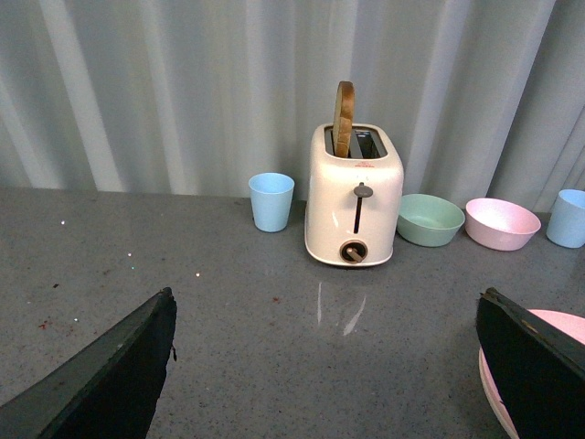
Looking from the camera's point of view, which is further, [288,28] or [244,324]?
[288,28]

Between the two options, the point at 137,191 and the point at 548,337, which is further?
the point at 137,191

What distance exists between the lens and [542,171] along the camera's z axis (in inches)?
26.62

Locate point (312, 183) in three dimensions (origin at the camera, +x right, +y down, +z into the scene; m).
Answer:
(0.029, -0.060, 0.524)

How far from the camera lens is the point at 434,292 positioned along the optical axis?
529 millimetres

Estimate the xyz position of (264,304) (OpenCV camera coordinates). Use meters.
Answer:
(-0.037, 0.107, 0.497)

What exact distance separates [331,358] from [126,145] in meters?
0.57

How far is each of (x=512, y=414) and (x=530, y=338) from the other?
0.072ft

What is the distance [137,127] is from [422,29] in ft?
1.78

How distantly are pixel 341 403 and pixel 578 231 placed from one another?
0.53 meters

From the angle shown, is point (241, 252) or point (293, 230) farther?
point (293, 230)

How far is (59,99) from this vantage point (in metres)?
0.69

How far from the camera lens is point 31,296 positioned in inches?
19.44

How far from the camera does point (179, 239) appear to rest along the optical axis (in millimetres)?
624

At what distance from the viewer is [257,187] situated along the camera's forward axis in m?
0.66

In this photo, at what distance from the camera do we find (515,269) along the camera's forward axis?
581 millimetres

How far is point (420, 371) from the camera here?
0.41 meters

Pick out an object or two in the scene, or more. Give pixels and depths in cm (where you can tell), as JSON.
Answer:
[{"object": "toaster", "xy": [355, 206], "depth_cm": 49.3}, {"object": "grey countertop", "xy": [228, 320], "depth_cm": 46.8}, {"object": "pink plate", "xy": [559, 320]}]
